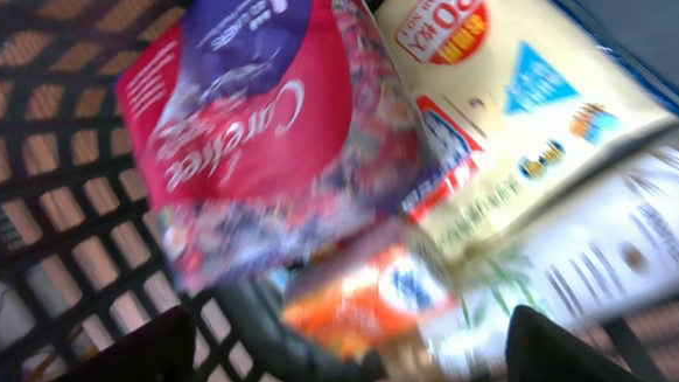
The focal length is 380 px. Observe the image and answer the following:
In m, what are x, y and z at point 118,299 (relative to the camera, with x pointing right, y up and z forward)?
(-0.119, -0.059, 0.204)

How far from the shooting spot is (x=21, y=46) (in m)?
0.146

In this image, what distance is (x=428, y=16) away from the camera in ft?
0.558

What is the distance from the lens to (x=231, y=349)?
26.1 cm

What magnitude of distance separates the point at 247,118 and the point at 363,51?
0.051m

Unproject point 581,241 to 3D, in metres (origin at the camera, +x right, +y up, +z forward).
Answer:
(0.116, -0.024, 0.180)

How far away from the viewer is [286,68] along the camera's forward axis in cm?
14.3

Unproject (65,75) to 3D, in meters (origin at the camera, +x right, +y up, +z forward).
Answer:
(-0.126, 0.053, 0.174)

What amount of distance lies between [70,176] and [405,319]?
0.628ft

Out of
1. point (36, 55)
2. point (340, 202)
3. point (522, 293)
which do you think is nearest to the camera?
point (340, 202)

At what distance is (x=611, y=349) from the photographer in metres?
0.185

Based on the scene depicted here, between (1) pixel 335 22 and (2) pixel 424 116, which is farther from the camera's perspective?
(2) pixel 424 116

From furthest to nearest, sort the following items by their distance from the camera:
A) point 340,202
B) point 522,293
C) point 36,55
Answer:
point 522,293, point 36,55, point 340,202

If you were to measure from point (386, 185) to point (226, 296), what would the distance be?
183 mm

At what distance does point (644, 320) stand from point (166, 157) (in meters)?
0.239

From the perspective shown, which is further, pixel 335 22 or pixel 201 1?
pixel 201 1

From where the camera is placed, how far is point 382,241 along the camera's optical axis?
171 millimetres

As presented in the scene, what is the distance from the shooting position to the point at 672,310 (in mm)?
178

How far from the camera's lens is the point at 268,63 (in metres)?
0.147

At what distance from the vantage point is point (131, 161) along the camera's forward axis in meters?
0.237

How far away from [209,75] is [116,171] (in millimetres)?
111

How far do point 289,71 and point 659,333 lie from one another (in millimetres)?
212
